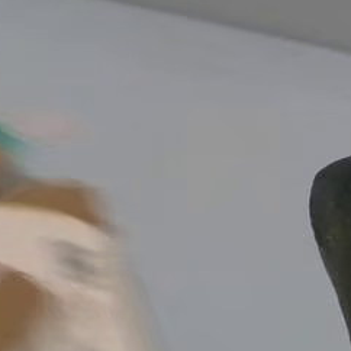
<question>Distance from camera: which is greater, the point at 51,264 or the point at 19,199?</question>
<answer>The point at 19,199.</answer>
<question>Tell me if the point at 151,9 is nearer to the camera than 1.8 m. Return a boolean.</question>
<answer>True</answer>
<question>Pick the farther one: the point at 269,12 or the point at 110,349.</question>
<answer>The point at 269,12.</answer>
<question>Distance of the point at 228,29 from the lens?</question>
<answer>0.868 m.</answer>
